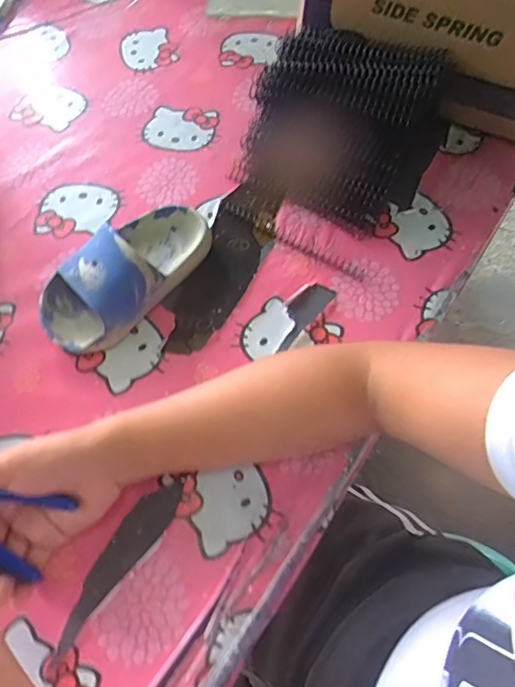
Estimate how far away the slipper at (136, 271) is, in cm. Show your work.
Edges: (50, 339), (189, 207)
Actual span across the view ≈ 17.0 cm
Span in pixels = √((189 − 50)² + (339 − 207)²) = 192 px
Focal length ≈ 500 px
Distance from the camera = focal length × actual span / span in pixels = 500 × 17.0 / 192 = 44.3 cm
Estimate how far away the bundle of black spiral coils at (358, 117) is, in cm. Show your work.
Edges: (365, 37), (312, 212)
Actual span across the view ≈ 18.0 cm
Span in pixels = √((365 − 312)² + (212 − 37)²) = 183 px
Distance from the camera = focal length × actual span / span in pixels = 500 × 18.0 / 183 = 49.2 cm
